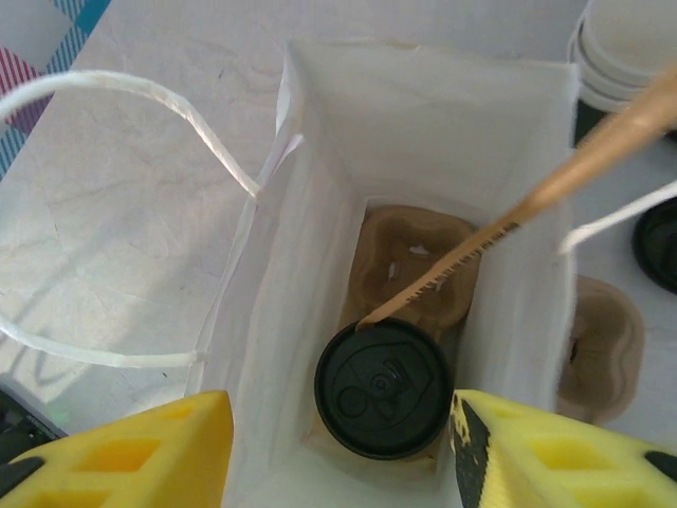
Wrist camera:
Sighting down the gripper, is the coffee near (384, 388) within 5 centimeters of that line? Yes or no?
No.

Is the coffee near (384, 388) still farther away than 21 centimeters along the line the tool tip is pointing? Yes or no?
No.

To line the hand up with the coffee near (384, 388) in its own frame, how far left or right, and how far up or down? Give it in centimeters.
2.9 centimeters to the right, then 11.4 centimeters down.

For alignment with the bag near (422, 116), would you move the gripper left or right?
Right.

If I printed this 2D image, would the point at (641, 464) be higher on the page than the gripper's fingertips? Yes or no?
No.

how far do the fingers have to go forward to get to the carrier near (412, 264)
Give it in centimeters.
29.3 centimeters.

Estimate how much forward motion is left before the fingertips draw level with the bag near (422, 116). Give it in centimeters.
14.7 centimeters.

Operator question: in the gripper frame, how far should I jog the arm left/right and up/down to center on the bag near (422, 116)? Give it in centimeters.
4.2 centimeters to the right, then 4.3 centimeters up.

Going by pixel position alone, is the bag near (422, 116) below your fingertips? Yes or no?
No.

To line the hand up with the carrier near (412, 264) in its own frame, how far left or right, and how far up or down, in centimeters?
7.3 centimeters to the right, then 11.4 centimeters down.

